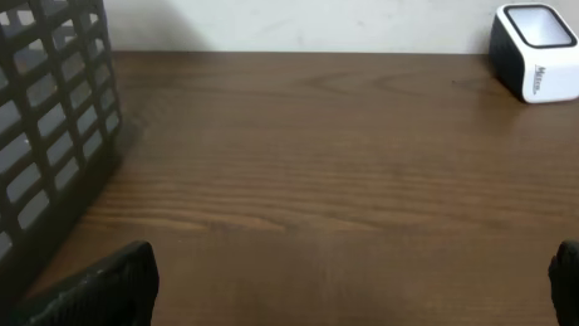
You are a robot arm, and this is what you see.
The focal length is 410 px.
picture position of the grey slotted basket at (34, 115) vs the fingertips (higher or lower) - Higher
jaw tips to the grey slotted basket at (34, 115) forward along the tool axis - 15.9 cm
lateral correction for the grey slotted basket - Left
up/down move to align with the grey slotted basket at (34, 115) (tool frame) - 3.6 cm down
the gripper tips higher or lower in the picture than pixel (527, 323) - Higher
